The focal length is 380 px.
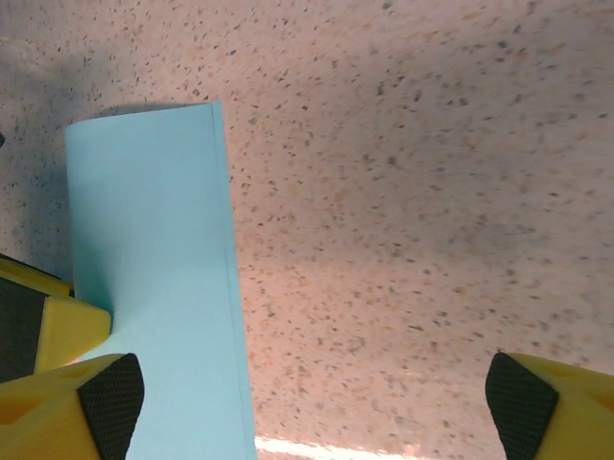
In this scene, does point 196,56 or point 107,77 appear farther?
point 107,77

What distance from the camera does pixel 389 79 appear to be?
0.158 meters

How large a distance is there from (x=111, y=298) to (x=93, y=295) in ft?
0.048

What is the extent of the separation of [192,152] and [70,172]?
0.093 meters

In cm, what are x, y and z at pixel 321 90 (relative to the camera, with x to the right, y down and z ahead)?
(0.6, -6.5, 16.9)

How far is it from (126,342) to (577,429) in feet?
0.673

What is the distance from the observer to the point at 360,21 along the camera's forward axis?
164 mm

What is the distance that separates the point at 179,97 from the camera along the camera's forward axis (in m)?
0.202

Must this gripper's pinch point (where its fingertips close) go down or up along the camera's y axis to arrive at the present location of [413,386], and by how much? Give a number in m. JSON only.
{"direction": "down", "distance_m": 0.026}

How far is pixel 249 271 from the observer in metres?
0.180

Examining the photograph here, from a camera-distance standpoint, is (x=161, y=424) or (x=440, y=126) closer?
(x=440, y=126)

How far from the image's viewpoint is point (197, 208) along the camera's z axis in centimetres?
19.3

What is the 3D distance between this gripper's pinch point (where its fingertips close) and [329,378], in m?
0.075

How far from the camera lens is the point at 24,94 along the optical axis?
0.255m

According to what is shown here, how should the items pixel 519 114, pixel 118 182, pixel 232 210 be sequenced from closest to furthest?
pixel 519 114
pixel 232 210
pixel 118 182

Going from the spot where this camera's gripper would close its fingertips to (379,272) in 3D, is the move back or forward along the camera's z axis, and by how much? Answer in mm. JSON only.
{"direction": "forward", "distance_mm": 63}

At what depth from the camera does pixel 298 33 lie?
0.175m

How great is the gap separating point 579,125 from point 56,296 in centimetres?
21.6

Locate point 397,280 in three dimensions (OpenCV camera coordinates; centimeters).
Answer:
(3.6, 1.9, 15.3)

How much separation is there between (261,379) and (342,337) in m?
0.046

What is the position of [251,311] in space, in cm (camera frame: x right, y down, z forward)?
(-2.7, 3.7, 17.9)

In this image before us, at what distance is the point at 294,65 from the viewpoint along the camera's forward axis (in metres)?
0.175

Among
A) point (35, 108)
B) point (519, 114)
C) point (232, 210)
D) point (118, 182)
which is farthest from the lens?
point (35, 108)

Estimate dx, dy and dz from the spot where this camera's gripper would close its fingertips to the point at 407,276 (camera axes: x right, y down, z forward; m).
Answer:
(0.039, -0.017, 0.059)

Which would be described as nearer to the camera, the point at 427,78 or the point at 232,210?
the point at 427,78

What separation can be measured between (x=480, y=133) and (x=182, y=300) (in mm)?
158

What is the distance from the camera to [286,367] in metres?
0.171
